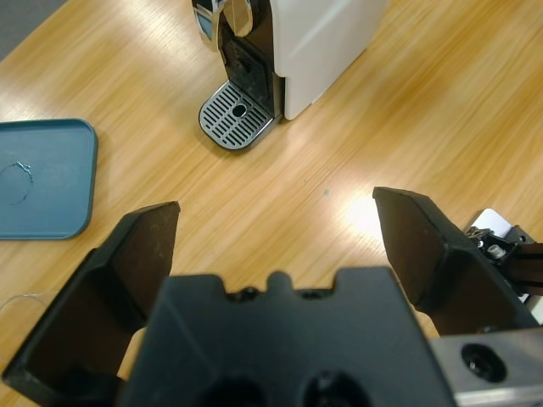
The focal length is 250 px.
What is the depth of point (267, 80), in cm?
26.6
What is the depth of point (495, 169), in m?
0.344
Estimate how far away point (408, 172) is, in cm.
34.6
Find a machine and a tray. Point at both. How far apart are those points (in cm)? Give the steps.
Machine: at (288, 43), depth ≈ 21.6 cm
Tray: at (43, 178), depth ≈ 34.8 cm
Gap across the image ≈ 35.0 cm
Depth gap = 34.8 − 21.6 = 13.2 cm
Distance = √(gap across the image² + depth gap²) = √(35.0² + 13.2²) = 37.4 cm
